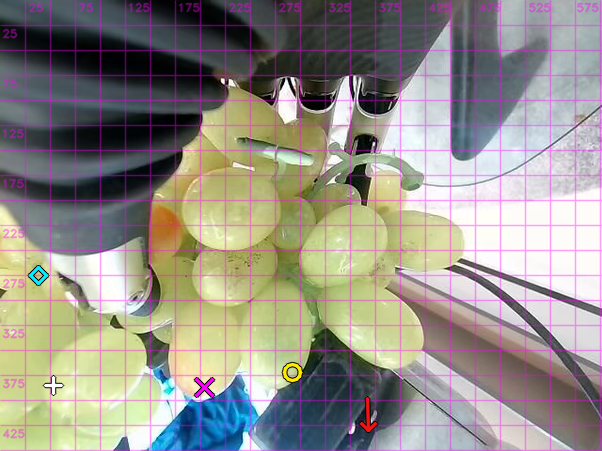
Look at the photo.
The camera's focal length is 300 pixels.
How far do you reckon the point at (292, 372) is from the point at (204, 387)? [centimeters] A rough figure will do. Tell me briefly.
Just about 3 centimeters.
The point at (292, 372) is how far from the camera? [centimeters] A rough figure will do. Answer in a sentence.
I'd say 10 centimeters.
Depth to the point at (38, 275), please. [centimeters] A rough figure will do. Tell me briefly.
Depth: 10 centimeters.
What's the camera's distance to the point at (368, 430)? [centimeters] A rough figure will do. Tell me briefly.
11 centimeters, roughly.
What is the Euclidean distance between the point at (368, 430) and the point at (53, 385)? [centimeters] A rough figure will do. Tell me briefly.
Looks like 10 centimeters.
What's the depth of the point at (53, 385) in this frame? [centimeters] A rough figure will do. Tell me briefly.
8 centimeters.
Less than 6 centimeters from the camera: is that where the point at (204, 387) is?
No.
